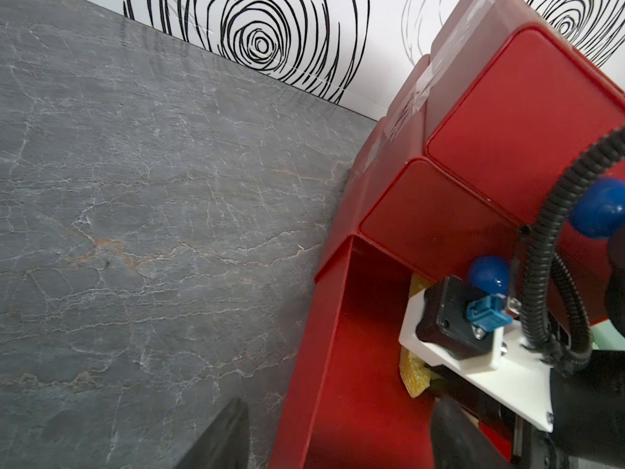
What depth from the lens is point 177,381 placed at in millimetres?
205

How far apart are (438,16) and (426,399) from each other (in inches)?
19.53

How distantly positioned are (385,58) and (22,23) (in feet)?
1.429

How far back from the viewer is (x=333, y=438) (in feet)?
0.729

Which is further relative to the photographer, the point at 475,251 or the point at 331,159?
the point at 331,159

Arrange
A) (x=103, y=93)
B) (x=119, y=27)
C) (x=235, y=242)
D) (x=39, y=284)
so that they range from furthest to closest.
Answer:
(x=119, y=27), (x=103, y=93), (x=235, y=242), (x=39, y=284)

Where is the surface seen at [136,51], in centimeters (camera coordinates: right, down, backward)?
(-18.5, -18.3, -35.4)

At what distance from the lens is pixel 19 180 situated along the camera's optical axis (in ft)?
0.761

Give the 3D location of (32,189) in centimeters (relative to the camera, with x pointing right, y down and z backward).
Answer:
(-18.7, -2.9, -23.2)

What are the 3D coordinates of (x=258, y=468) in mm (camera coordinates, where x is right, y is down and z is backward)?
(-31, 132, -198)

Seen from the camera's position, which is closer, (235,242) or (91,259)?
(91,259)

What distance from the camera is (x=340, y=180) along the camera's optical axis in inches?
15.38

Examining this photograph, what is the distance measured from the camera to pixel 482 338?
0.534 feet

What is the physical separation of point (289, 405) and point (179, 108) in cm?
28.2

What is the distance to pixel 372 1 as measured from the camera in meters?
0.441

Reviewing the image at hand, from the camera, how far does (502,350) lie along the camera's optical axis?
0.557ft

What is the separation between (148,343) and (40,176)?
0.450 ft

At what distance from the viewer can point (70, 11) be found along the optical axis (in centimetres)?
34.4

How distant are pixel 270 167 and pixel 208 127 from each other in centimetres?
7.2

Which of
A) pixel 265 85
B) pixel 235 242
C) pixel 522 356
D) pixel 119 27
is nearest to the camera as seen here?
pixel 522 356

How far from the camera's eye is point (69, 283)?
21.0cm

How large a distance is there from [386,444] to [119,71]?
393 millimetres

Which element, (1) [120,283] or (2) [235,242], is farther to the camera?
(2) [235,242]
